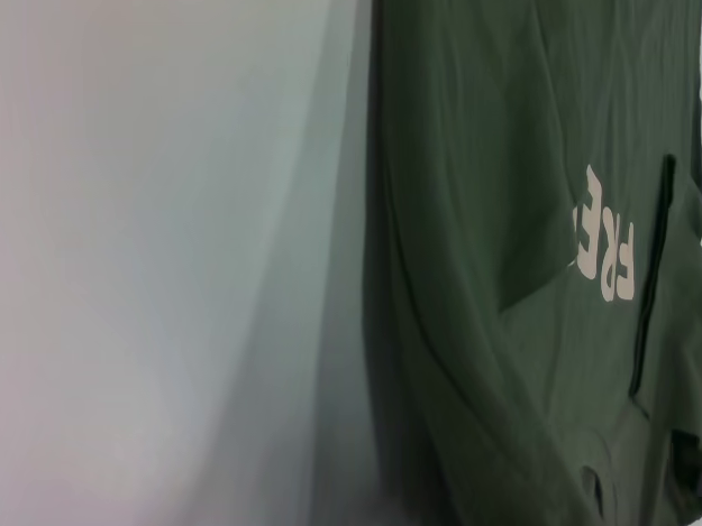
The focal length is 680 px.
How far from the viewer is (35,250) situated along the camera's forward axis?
105mm

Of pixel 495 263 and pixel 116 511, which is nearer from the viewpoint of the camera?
pixel 116 511

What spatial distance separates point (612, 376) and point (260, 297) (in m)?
0.288

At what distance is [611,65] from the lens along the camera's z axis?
355mm

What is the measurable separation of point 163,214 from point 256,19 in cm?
4.9

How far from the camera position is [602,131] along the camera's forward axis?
13.72 inches

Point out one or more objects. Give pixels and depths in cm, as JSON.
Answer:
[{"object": "shirt", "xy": [495, 218], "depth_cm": 23.6}]

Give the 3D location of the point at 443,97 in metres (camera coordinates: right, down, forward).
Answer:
(0.027, -0.048, 0.200)

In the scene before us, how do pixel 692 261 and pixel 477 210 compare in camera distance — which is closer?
pixel 477 210

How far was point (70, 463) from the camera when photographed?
110mm

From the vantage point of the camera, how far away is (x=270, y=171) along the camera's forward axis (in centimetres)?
14.9

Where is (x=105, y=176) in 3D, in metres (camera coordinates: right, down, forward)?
(-0.041, -0.014, 0.115)

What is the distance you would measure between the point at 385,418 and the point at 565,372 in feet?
0.489

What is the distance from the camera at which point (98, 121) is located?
113 mm

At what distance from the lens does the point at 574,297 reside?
12.60 inches

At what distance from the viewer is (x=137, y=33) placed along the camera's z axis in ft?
0.392

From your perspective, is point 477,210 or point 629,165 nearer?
point 477,210

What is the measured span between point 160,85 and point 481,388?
0.374 feet
